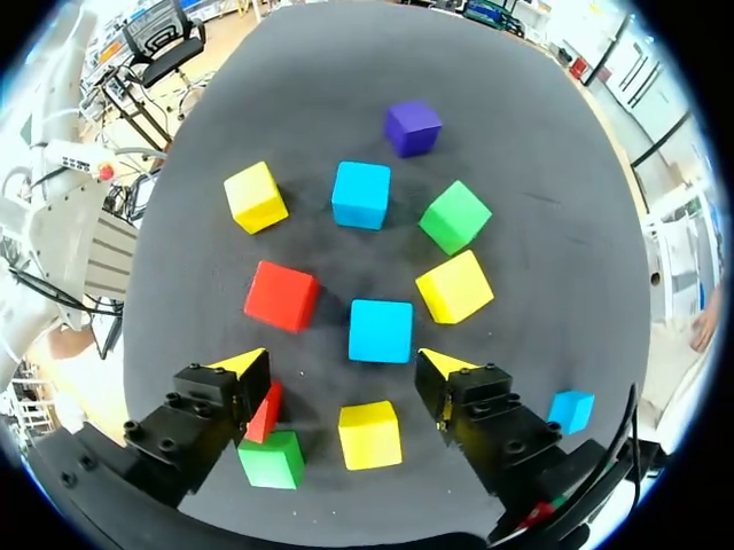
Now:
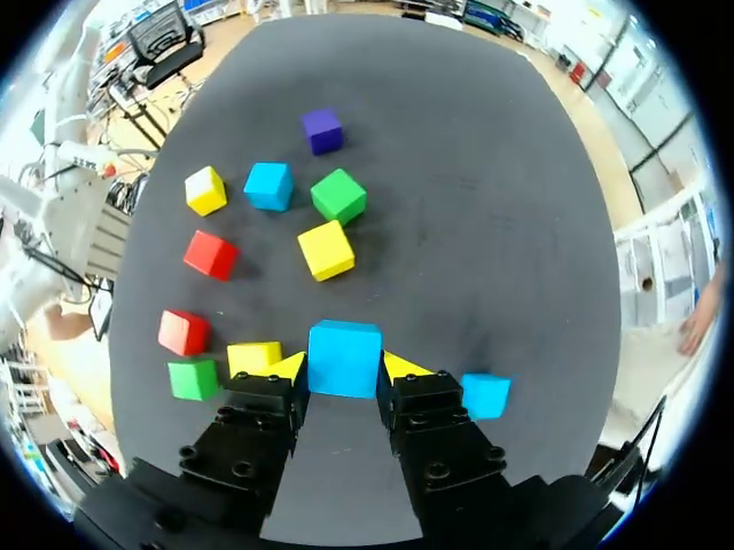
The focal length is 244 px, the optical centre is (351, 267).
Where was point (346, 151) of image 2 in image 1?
[438, 156]
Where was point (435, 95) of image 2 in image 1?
[502, 98]
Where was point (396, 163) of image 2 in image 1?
[491, 174]
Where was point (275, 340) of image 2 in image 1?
[384, 400]
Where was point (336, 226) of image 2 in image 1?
[472, 258]
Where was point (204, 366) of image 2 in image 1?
[290, 443]
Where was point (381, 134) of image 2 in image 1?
[468, 138]
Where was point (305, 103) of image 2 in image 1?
[369, 92]
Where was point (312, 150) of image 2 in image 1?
[397, 151]
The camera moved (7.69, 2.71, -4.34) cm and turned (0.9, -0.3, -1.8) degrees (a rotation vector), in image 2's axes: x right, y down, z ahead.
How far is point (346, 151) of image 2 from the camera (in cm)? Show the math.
In image 1: (438, 156)
Lens distortion: too large to triangulate
Depth ≈ 21.4 cm
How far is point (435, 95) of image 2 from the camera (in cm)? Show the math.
In image 1: (502, 98)
Lens distortion: too large to triangulate
Depth ≈ 23.4 cm
